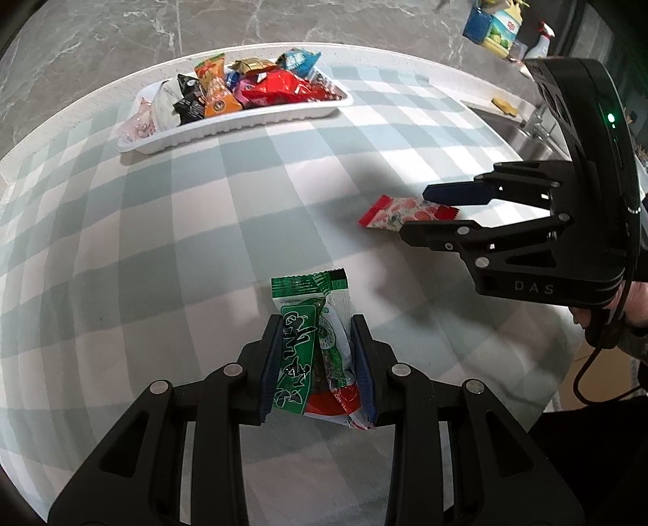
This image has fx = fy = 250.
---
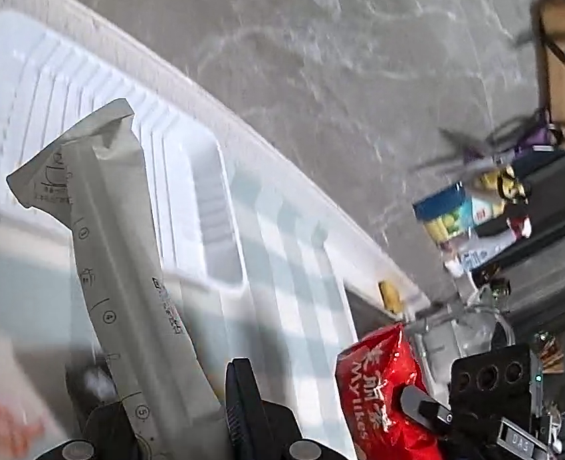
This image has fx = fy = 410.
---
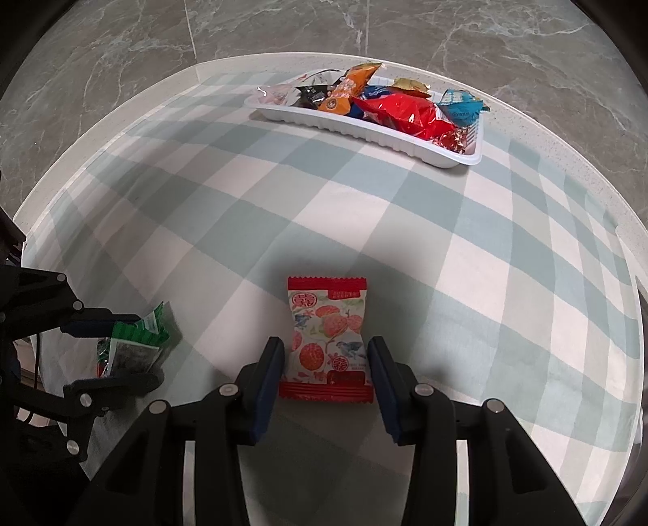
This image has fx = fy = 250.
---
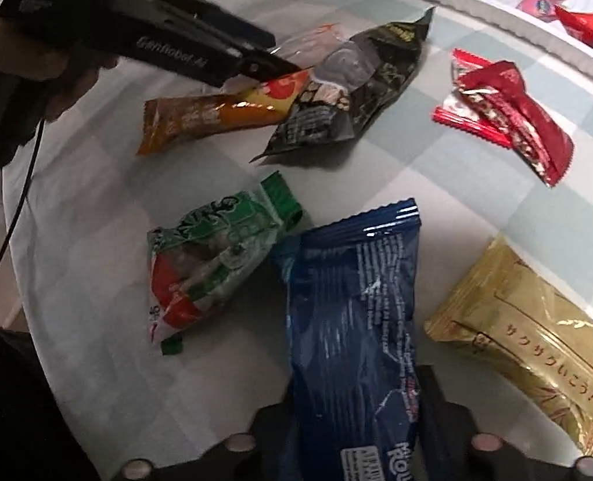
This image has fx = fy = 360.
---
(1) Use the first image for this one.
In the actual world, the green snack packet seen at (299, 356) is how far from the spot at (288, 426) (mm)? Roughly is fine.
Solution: 55
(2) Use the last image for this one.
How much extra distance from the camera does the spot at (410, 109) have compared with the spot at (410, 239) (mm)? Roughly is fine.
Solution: 73
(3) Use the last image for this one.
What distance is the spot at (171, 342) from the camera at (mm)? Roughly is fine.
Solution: 155
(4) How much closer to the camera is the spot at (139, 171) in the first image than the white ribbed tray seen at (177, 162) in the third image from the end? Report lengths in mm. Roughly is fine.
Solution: 206
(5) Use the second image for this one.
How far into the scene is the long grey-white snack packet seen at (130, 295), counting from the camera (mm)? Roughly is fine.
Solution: 93
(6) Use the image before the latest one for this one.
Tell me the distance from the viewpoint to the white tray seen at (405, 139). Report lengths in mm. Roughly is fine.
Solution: 183
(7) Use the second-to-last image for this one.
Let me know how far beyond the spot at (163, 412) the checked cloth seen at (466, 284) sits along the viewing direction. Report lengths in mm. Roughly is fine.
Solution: 85
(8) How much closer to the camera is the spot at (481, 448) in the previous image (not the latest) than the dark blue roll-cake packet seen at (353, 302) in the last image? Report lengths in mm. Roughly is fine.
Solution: 57
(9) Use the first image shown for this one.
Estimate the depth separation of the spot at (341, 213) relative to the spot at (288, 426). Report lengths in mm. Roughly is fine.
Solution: 78
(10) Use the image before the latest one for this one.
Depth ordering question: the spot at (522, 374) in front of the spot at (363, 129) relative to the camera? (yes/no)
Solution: Yes.
